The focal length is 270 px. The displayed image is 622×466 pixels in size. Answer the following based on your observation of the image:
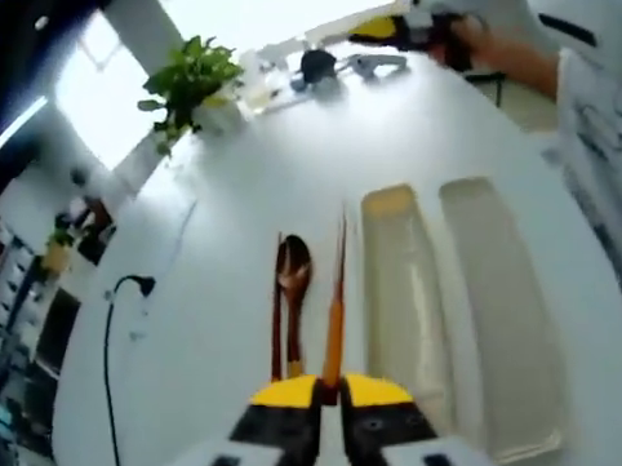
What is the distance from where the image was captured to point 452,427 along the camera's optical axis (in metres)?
0.117

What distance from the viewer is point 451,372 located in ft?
0.465

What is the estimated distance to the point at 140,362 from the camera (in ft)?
0.994

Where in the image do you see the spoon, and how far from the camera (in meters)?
(294, 289), 0.240 meters

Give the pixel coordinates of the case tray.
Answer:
[404,306]

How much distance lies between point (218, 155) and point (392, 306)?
628 mm

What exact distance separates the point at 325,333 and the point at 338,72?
0.756 metres

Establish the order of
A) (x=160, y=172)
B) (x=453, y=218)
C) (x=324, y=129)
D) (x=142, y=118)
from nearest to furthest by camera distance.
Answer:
(x=453, y=218) < (x=324, y=129) < (x=160, y=172) < (x=142, y=118)

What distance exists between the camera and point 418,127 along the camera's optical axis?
0.337m

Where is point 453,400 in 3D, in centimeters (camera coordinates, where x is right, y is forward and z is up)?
(8.9, 12.9, -10.5)

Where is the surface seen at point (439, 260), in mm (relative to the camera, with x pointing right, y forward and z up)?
(103, 200, -21)

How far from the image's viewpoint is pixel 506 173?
0.219 m

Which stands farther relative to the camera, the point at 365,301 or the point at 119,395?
the point at 119,395

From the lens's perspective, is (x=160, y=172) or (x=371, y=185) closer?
(x=371, y=185)

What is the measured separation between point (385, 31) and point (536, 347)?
352 mm

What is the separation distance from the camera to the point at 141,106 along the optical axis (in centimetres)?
75.3

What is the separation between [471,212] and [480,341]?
11.9 cm

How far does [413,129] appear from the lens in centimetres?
33.7

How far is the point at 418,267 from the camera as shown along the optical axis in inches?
8.08
